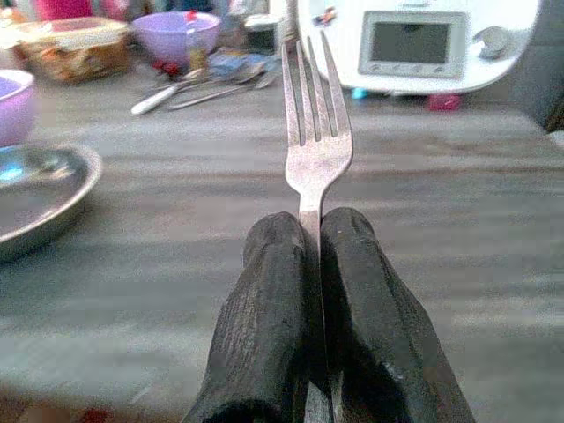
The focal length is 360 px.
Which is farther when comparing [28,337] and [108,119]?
[108,119]

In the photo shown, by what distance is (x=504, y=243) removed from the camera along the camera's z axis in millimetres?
231

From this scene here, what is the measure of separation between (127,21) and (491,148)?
0.657 metres

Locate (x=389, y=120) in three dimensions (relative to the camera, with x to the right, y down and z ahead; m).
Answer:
(0.125, -0.100, 0.406)

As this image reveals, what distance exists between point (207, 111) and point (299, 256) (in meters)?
0.393

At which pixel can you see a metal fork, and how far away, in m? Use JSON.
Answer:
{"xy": [318, 162], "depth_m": 0.115}

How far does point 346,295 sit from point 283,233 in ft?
0.076

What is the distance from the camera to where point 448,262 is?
0.217 m

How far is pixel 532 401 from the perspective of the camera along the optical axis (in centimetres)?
14.9

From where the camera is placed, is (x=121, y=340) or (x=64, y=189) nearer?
(x=121, y=340)

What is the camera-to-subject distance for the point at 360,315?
60 millimetres

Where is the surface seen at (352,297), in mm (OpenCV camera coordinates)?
(13, 16, 63)

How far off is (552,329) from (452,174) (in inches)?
6.21

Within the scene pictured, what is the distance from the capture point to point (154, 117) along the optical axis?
418 millimetres

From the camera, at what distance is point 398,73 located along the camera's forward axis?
43.2 cm

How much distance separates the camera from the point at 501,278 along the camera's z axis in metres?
0.206

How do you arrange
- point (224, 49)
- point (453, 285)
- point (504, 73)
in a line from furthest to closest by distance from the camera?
point (224, 49) > point (504, 73) > point (453, 285)

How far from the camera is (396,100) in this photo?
458 millimetres
